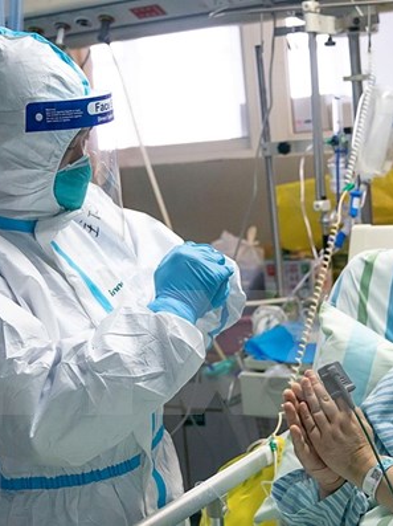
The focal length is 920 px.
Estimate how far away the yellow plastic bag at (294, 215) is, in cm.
296.9
